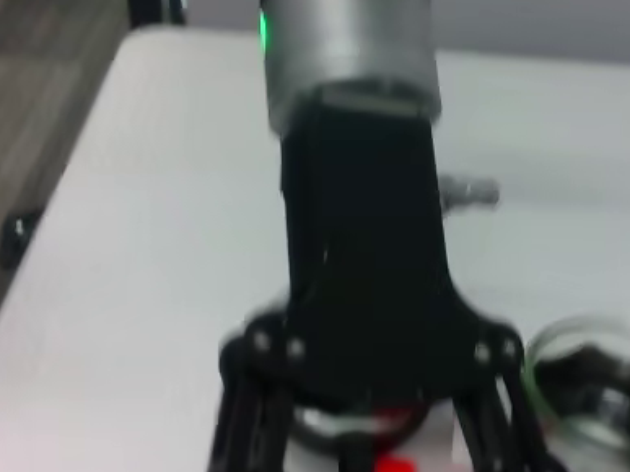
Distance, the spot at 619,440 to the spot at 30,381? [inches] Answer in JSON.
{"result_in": 10.0}
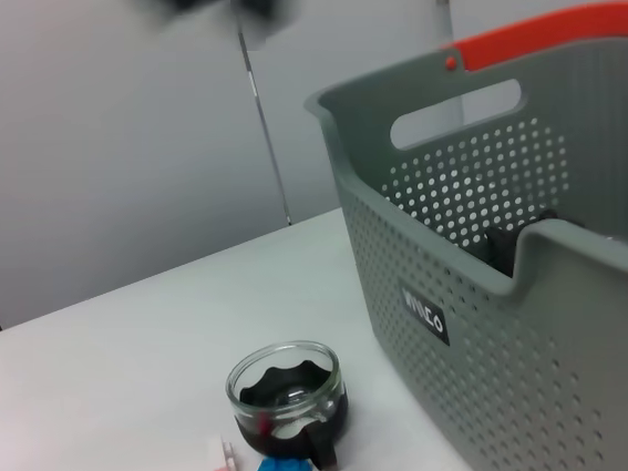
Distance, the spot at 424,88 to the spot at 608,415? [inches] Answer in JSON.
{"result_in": 12.6}
